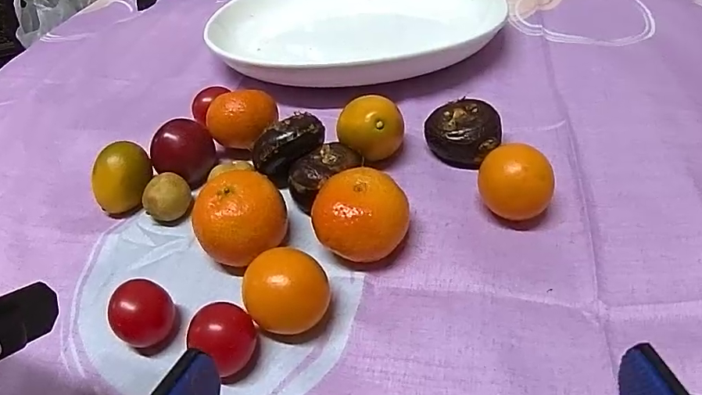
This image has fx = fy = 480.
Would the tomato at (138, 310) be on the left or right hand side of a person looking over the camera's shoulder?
left

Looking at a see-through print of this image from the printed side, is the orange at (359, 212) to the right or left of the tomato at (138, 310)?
right

